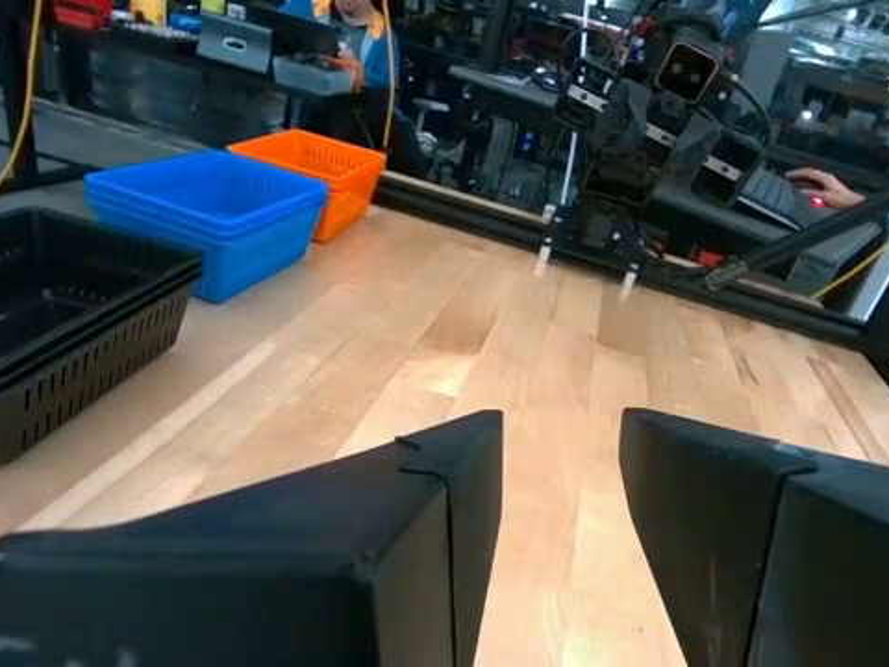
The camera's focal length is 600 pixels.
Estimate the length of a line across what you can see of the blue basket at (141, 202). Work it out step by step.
Actual size ~ 18.0 cm
Opposite edges: (87, 185), (303, 253)
Size in the image = sqrt((303 - 87)**2 + (253 - 185)**2) = 226 px
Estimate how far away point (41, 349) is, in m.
0.29
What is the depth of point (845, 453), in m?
0.51
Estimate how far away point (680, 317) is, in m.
0.71
